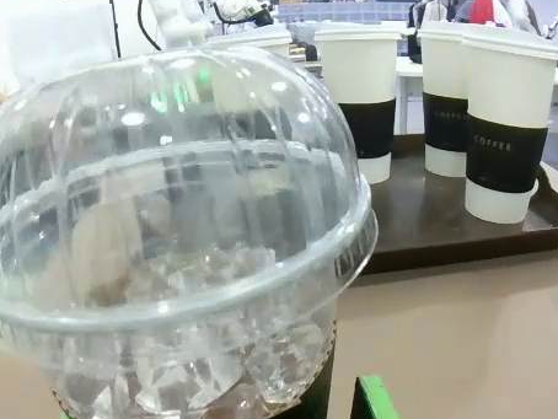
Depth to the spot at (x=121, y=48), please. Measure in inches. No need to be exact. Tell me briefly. The spot at (x=121, y=48) sits 84 inches from the camera.
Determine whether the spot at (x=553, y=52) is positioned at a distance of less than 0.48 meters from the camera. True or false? True
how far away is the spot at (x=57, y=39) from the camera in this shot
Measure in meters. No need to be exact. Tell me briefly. From the viewpoint of this photo, the spot at (x=57, y=39) is 1.85 meters away.
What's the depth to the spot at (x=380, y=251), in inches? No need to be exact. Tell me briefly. In this image, the depth of the spot at (x=380, y=251) is roughly 12 inches.
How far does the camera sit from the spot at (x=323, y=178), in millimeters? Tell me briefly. Relative to the camera, the spot at (x=323, y=178) sits at a depth of 81 millimeters.
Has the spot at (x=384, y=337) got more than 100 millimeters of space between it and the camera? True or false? True
